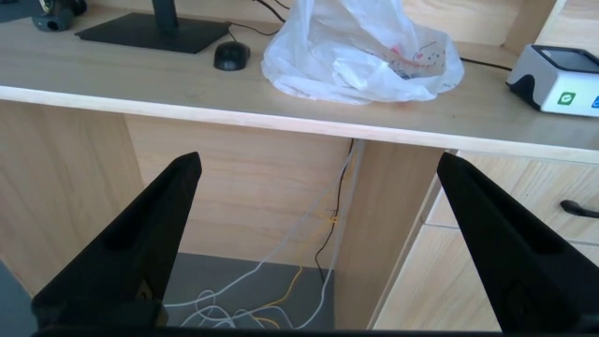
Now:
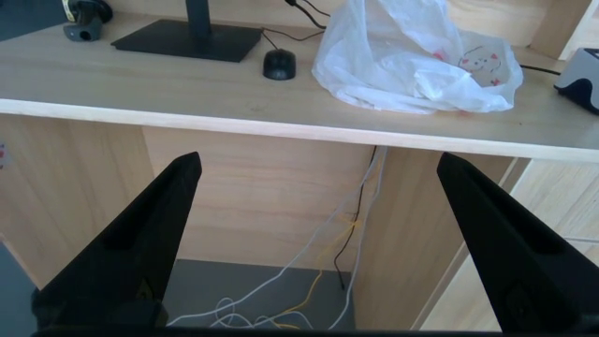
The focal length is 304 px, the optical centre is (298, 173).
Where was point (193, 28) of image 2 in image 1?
[158, 21]
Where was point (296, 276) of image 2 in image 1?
[276, 272]
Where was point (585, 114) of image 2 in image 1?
[528, 110]
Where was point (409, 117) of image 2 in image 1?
[342, 107]
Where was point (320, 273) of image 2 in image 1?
[300, 270]
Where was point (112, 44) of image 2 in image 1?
[76, 34]
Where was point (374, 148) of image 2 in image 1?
[350, 145]
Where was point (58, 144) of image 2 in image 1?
[31, 130]
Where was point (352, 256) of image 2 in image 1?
[333, 253]
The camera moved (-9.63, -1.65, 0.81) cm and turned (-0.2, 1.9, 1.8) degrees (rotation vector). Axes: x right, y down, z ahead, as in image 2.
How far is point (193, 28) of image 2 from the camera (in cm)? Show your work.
Match in image 1: (158, 21)
Lens distortion: small
With the camera's turn undone = (158, 21) rotated by (0.2, -1.9, -1.8) degrees = (140, 22)
Shift in x = 140 - 193 = -53 px
Pixels from centre = 140 - 298 = -158 px
Depth = (focal length · move right - pixels from centre · move ahead) / shift = (304 · (-9.63) - (-158) · 0.81) / (-53) = (-2927.52 - (-127.98)) / (-53) = -2799.54 / (-53) = 52.8 cm
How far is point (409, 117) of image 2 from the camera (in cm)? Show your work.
Match in image 1: (342, 107)
Lens distortion: small
With the camera's turn undone = (342, 107) rotated by (0.2, -1.9, -1.8) degrees = (330, 105)
Shift in x = 330 - 409 = -79 px
Pixels from centre = 330 - 298 = 32 px
Depth = (focal length · move right - pixels from centre · move ahead) / shift = (304 · (-9.63) - 32 · 0.81) / (-79) = (-2927.52 - 25.92) / (-79) = -2953.44 / (-79) = 37.4 cm
